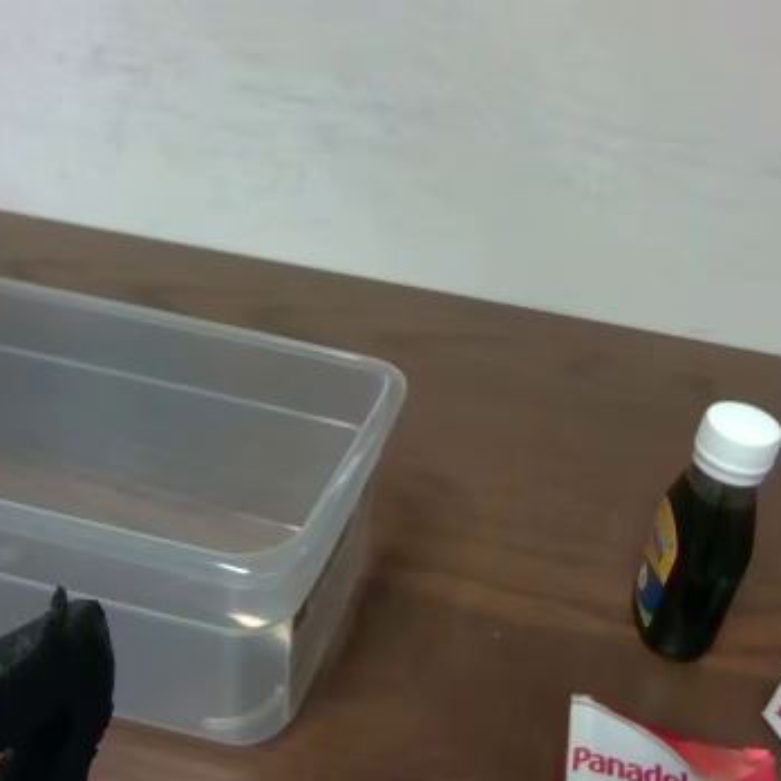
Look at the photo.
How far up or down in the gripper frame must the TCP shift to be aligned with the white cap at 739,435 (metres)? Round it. down 0.05 metres
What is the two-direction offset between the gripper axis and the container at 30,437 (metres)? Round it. left 0.21 metres, then down 0.09 metres
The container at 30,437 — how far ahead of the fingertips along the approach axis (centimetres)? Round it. 24 centimetres
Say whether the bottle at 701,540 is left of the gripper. no
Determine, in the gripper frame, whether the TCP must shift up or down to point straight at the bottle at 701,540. down
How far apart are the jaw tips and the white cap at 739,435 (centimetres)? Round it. 20 centimetres
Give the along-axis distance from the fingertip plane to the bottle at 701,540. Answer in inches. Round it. 7 inches
